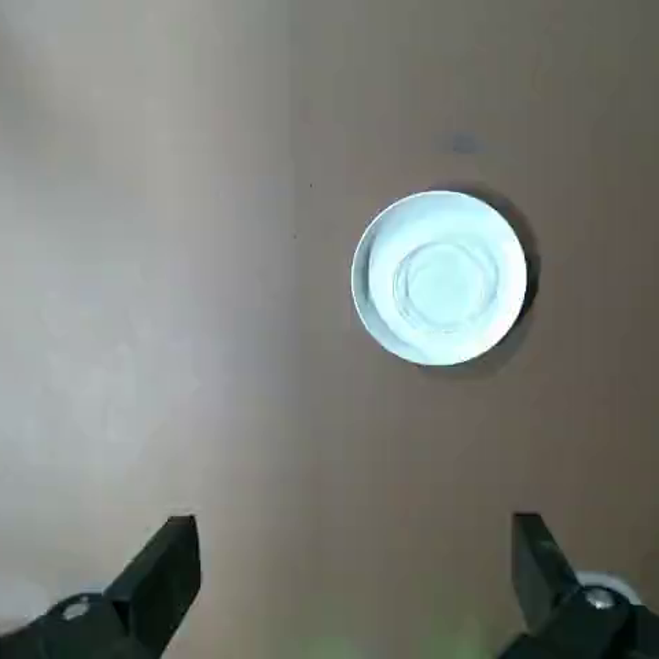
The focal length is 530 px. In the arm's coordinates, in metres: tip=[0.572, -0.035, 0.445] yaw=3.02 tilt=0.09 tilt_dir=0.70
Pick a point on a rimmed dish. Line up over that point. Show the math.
Rimmed dish: pixel (440, 278)
Spot straight below the gripper: (405, 311)
Offset right in the image ≈ 0.037 m
Offset up in the image ≈ 0.036 m
Image right, in the arm's axes = (cos(yaw), sin(yaw)) = (cos(3.02), sin(3.02)) = (-0.993, 0.121)
Image up, in the arm's axes = (-sin(yaw), cos(yaw)) = (-0.121, -0.993)
Move = offset right × image right + offset up × image up = 0.037 × (-0.993, 0.121) + 0.036 × (-0.121, -0.993) = (-0.041, -0.031) m
New position = tip + move = (0.572, -0.035) + (-0.041, -0.031) = (0.531, -0.066) m
Length of the move = √((-0.041)² + (-0.031)²) = 0.051 m
Lined up before moving (within 0.02 m)? 0.051 ≥ 0.02, so no
